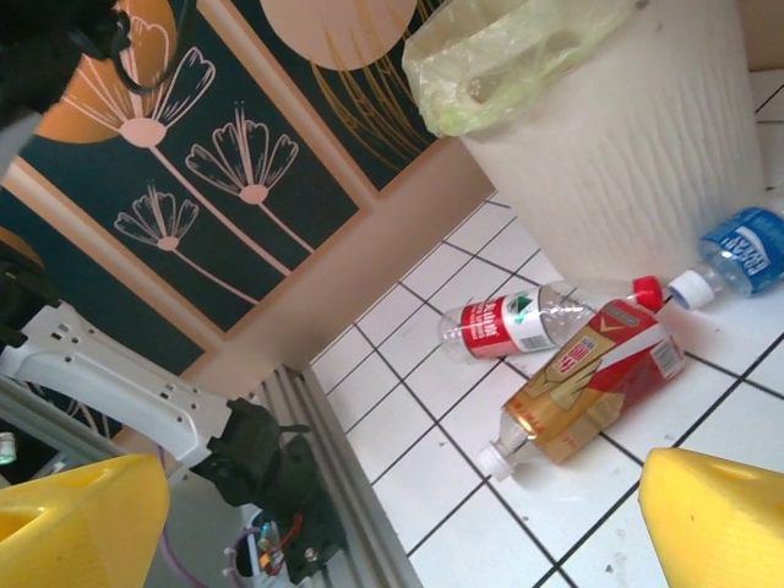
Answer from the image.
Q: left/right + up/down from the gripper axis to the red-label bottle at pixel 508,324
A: 11.4 centimeters to the right, 16.5 centimeters down
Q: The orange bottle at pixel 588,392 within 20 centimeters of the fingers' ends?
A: no
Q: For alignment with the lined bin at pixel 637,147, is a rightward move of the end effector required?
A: yes
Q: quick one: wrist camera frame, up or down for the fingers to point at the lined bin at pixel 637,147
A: up
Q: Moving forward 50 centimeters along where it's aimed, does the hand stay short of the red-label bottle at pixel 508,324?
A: no
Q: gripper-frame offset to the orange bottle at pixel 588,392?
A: 15.0 centimeters to the right, 16.0 centimeters down, 23.6 centimeters forward
